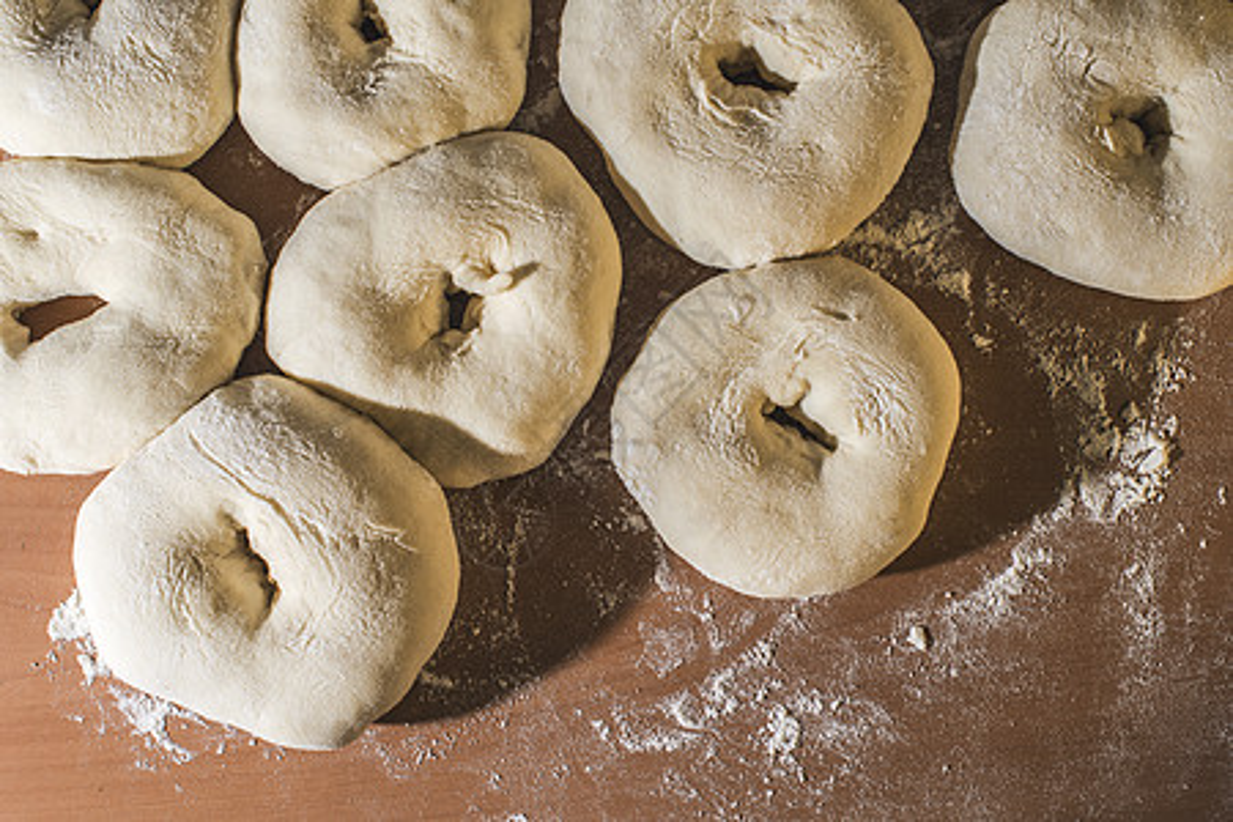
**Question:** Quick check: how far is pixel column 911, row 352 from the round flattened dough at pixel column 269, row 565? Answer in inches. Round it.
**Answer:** around 8in

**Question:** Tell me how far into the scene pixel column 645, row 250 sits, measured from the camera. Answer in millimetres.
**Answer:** around 379mm

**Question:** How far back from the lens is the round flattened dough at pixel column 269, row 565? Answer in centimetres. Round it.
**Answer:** around 36cm

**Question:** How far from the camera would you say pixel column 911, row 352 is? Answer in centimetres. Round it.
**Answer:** around 36cm

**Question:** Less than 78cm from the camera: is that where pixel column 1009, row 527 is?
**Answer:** yep

